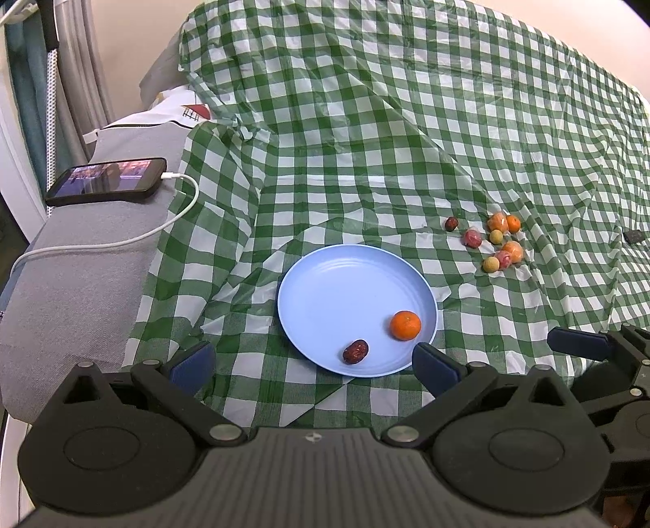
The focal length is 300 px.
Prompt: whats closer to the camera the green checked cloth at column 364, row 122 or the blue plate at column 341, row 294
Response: the blue plate

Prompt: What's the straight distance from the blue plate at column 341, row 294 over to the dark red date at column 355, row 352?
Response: 3.7in

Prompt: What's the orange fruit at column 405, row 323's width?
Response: 1.5in

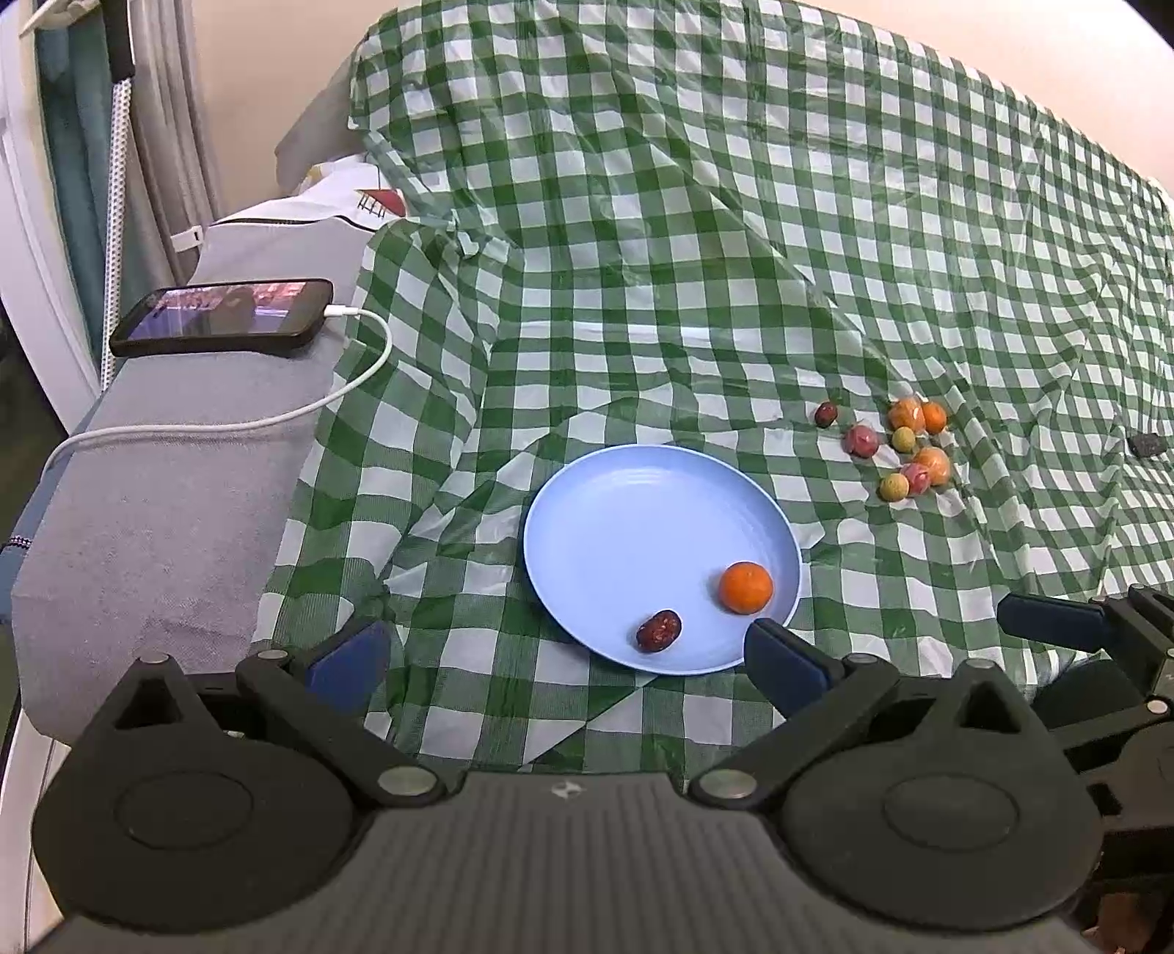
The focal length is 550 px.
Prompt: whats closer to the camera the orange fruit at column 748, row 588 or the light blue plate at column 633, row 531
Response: the orange fruit

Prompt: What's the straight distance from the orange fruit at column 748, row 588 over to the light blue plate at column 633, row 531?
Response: 3.8in

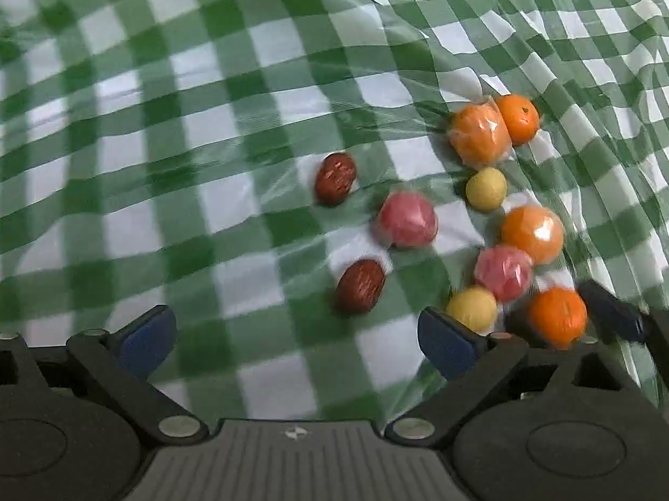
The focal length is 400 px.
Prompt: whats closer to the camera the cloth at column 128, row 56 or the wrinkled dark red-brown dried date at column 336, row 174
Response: the wrinkled dark red-brown dried date

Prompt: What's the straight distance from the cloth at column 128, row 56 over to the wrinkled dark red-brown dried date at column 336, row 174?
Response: 7.2in

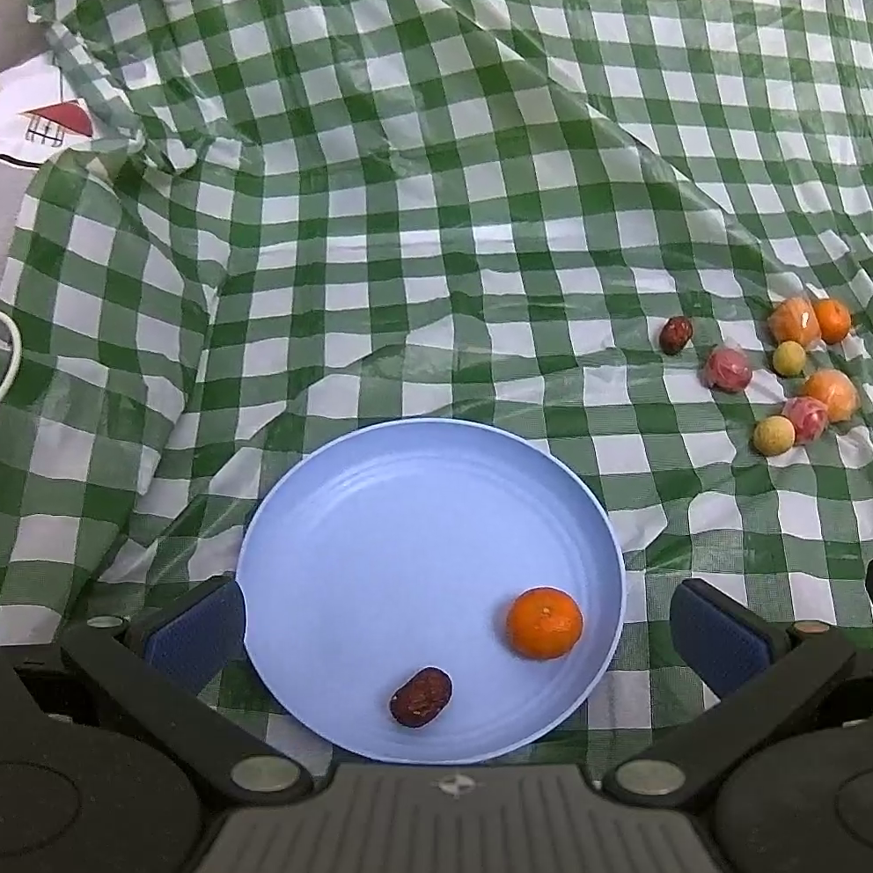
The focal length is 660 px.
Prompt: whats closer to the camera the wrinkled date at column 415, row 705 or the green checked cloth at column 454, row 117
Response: the wrinkled date

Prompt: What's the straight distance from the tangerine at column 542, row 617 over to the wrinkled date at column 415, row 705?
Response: 2.9in

